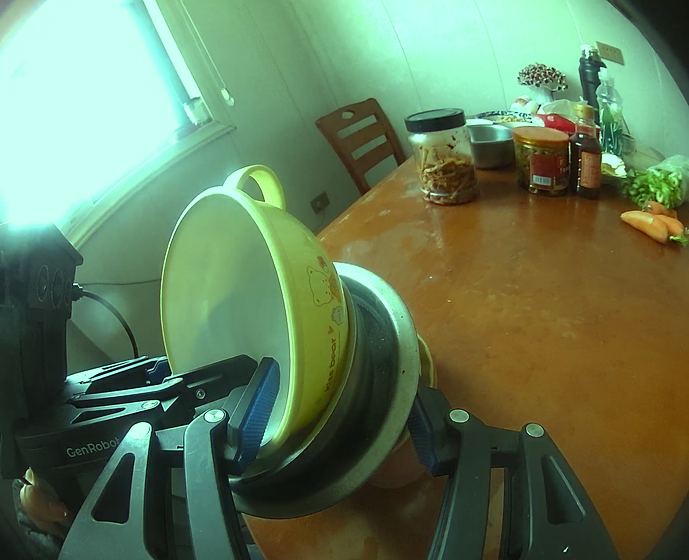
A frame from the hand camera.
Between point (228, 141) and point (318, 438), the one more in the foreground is point (318, 438).
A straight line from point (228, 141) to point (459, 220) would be 92.7 cm long.
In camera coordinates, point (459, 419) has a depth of 7.2 cm.
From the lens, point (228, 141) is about 84.1 cm away.
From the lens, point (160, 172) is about 69.1 cm away.
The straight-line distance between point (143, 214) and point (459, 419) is 98.7 cm.
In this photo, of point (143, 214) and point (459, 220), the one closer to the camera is point (459, 220).
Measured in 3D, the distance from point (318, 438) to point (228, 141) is 108.2 cm.
